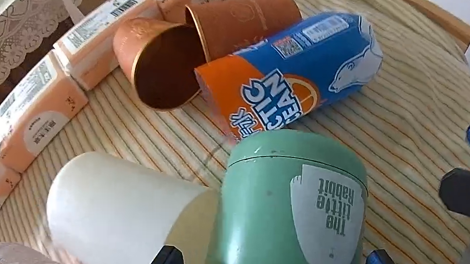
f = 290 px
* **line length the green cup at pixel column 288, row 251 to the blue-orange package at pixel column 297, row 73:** 110 millimeters
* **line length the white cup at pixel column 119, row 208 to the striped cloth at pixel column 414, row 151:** 200 millimeters
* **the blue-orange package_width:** 57 millimeters
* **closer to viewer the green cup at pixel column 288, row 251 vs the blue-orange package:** the green cup
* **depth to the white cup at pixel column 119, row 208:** 122 millimeters
